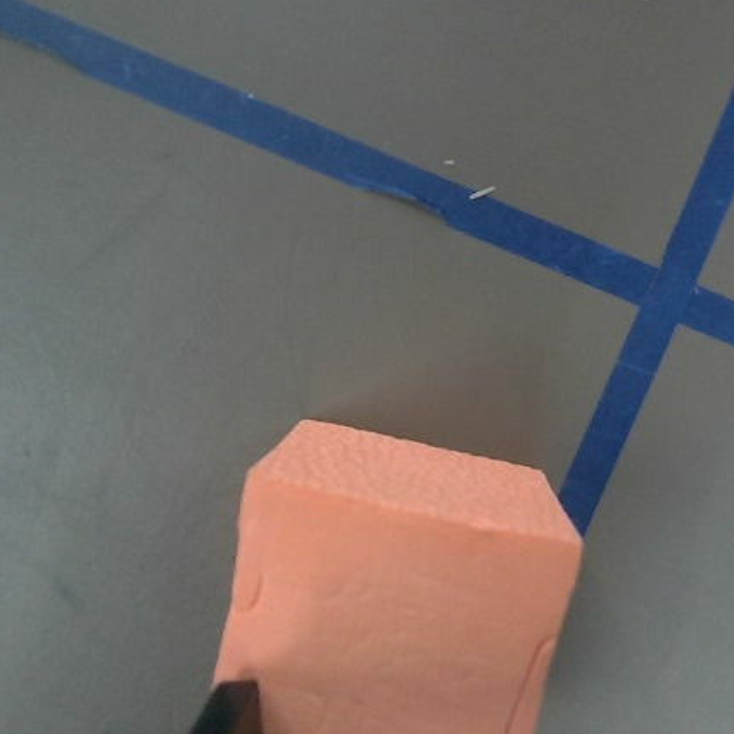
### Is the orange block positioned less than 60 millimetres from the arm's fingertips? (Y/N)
Y

